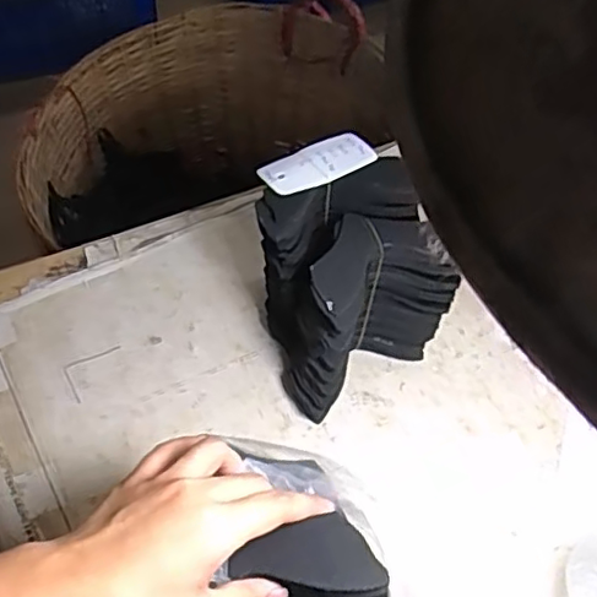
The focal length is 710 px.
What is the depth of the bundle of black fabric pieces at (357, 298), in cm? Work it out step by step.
Endpoints: (266, 190), (325, 417)
Actual size: about 21.5 cm
Apparent size = sqrt((325 - 266)^2 + (417 - 190)^2) = 235 px
Distance = focal length * actual size / apparent size = 710 * 21.5 / 235 = 65.0 cm
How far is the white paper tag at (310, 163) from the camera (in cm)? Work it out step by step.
Endpoints: (268, 187), (366, 143)
Actual size: about 9.6 cm
Apparent size = sqrt((366 - 268)^2 + (187 - 143)^2) = 107 px
Distance = focal length * actual size / apparent size = 710 * 9.6 / 107 = 63.7 cm
